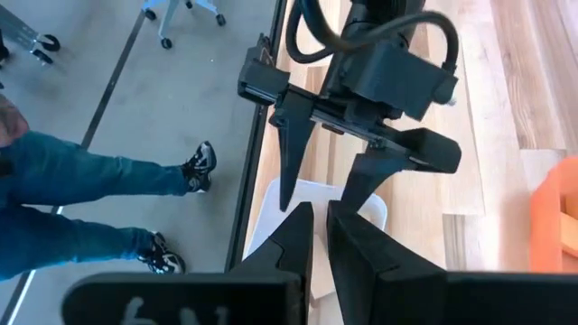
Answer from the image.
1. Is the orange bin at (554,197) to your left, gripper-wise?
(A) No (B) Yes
A
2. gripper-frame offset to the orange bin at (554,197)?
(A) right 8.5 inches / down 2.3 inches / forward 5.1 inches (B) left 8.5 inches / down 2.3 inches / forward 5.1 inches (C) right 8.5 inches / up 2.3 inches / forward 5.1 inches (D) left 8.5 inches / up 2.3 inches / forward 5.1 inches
A
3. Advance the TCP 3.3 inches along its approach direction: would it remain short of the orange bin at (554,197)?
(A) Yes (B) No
A
